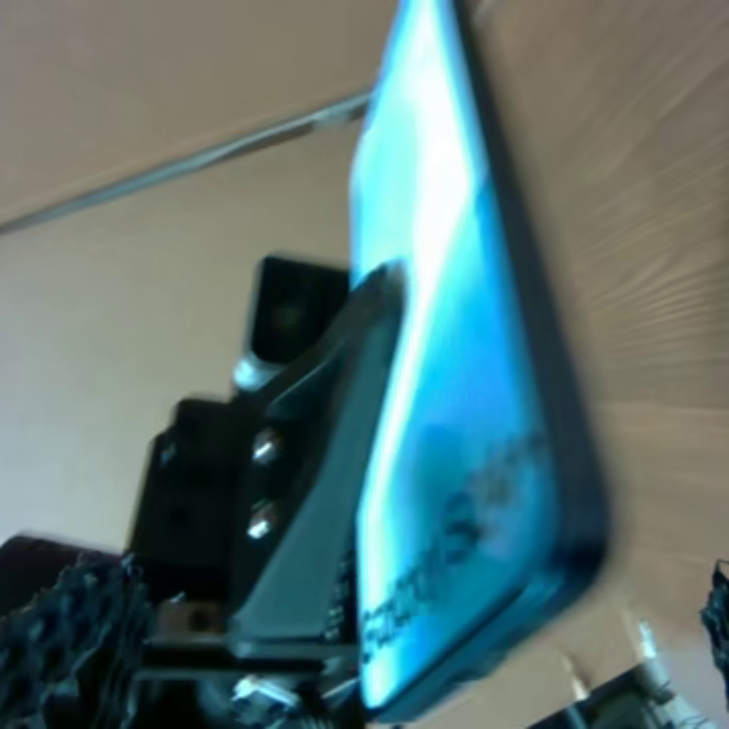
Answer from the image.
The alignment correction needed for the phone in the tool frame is 0.5 centimeters right and 2.5 centimeters up.
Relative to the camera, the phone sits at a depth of 7.1 centimeters.
